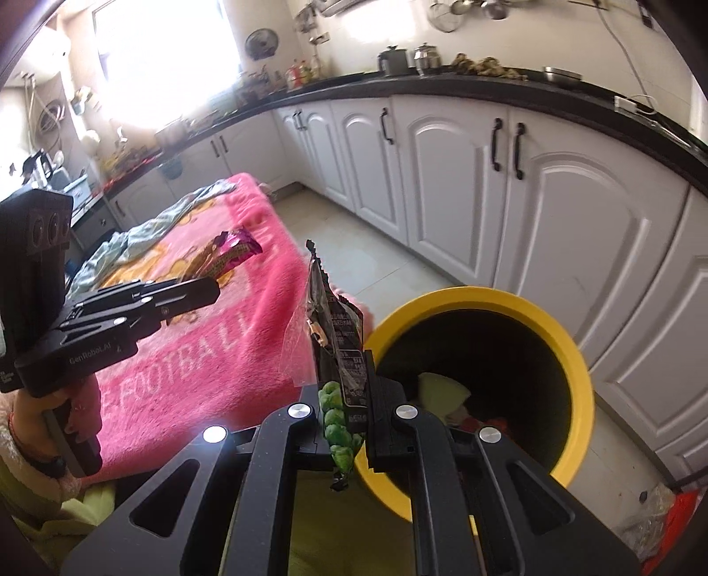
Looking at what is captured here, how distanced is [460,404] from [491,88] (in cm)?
58.9

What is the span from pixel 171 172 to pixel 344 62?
1.383 m

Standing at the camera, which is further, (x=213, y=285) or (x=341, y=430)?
(x=213, y=285)

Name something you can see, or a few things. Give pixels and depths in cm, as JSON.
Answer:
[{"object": "purple wrapper", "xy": [230, 253], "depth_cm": 16.2}, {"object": "yellow-rimmed bin", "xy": [571, 355], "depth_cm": 22.9}, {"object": "pale blue cloth", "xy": [151, 231], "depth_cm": 60.8}]

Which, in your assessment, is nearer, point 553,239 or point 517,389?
point 517,389

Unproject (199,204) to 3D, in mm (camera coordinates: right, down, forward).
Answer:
(-442, -253, 672)

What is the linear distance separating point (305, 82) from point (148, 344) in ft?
6.757

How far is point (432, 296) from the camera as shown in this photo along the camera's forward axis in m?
0.309

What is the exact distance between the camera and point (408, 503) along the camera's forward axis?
0.172 metres

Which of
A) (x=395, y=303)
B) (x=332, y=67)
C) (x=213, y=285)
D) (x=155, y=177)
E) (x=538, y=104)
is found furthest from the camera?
(x=332, y=67)

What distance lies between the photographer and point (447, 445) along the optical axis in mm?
64

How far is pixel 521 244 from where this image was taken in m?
0.566

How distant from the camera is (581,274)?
0.434 metres

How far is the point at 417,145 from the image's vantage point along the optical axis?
27.35 inches

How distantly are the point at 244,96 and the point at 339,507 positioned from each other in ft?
8.115

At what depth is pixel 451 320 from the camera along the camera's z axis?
1.051 feet

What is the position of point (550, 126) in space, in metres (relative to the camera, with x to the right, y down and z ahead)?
(0.368, -0.305, 0.328)

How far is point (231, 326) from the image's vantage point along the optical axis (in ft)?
0.996
